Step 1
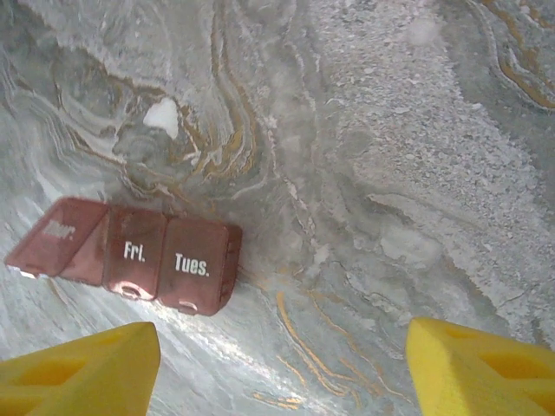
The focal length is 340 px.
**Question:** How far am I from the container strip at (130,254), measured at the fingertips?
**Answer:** 0.088 meters

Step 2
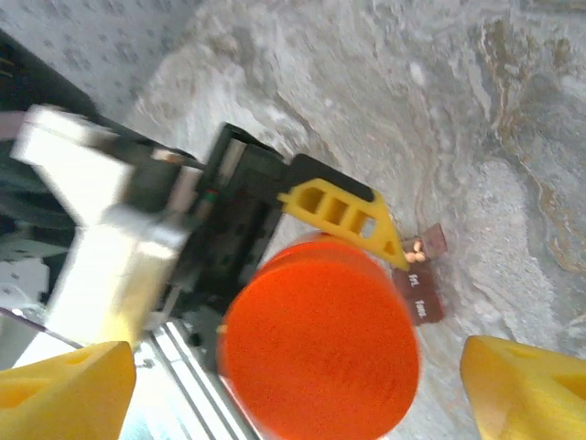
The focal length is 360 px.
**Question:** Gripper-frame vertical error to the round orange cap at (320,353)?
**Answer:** 0.005 meters up

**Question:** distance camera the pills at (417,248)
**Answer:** 0.371 meters

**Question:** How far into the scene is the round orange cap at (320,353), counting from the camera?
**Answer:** 0.088 meters

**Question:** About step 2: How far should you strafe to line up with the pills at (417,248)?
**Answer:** 0.128 meters to the right

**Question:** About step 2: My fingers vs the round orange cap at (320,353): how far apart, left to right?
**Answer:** 0.006 meters to the right

